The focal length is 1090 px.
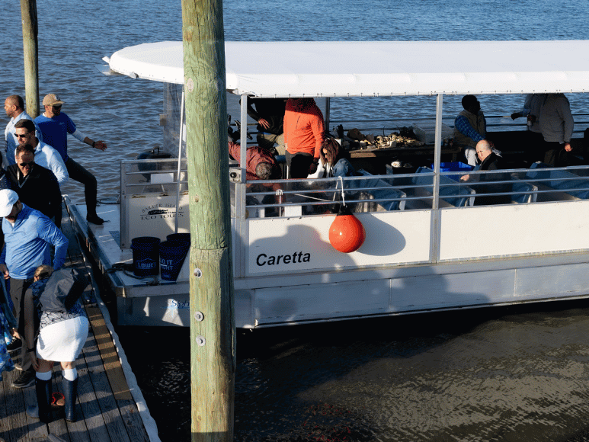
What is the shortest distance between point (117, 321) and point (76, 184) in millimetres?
5839

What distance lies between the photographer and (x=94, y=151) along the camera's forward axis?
2298 centimetres

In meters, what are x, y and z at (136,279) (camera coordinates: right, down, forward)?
(-1.63, 0.60, 11.60)

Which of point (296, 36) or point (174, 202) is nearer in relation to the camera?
point (174, 202)

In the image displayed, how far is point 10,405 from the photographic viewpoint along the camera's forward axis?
8.71 m

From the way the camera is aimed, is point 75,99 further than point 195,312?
Yes

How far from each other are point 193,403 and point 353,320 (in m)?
6.94

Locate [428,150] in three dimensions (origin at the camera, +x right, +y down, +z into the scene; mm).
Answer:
(1741, -913, 14023)

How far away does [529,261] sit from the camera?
41.2 ft

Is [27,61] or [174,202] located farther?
[27,61]

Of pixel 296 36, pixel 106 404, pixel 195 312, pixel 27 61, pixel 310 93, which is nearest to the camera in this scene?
pixel 195 312

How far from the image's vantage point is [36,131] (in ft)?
40.8

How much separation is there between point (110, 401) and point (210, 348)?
3.27 m

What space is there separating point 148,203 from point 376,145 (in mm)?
3762

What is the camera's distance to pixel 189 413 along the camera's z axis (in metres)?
11.0

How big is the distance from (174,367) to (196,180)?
6497 millimetres

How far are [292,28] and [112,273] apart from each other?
33052mm

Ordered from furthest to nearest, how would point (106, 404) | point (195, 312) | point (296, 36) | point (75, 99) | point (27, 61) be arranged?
point (296, 36), point (75, 99), point (27, 61), point (106, 404), point (195, 312)

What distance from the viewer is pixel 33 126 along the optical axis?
1080 centimetres

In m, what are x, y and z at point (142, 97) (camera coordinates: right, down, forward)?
(-3.90, -3.19, 28.59)

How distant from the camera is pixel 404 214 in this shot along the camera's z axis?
1209cm

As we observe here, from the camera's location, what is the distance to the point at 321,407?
11.0 m

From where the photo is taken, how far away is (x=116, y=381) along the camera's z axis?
30.7 feet
